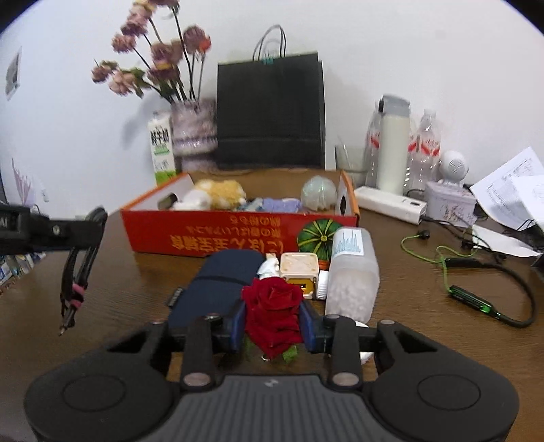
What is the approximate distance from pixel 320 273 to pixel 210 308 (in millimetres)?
112

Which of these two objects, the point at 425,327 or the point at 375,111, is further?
the point at 375,111

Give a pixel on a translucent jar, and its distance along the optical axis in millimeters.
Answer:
[352,275], 201 millimeters

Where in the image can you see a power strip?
(391, 204)

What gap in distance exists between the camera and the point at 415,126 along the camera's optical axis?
51.2 centimetres

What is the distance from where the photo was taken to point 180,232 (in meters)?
0.318

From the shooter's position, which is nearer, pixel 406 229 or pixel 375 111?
pixel 406 229

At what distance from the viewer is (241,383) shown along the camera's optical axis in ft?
0.180

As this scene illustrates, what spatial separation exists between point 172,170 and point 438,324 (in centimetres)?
71.7

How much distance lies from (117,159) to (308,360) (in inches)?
39.28

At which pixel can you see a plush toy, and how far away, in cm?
(218, 194), 45.6 cm

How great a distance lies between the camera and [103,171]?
86.8 cm

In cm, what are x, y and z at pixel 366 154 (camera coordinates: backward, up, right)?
(-56.2, 22.1, 22.7)

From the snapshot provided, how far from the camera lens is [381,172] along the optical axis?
49.0 centimetres

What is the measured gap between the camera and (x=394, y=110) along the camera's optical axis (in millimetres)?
409

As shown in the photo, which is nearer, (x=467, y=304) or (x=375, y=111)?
(x=467, y=304)

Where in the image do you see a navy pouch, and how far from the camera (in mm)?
(218, 286), 240 mm

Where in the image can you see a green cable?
[469,292]

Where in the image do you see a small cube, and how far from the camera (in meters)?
(299, 269), 0.253 meters

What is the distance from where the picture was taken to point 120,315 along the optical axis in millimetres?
238

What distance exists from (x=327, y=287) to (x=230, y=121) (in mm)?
487

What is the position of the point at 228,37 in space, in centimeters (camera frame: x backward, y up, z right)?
(-52.3, 58.1, -12.5)

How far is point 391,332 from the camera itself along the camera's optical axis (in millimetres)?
80
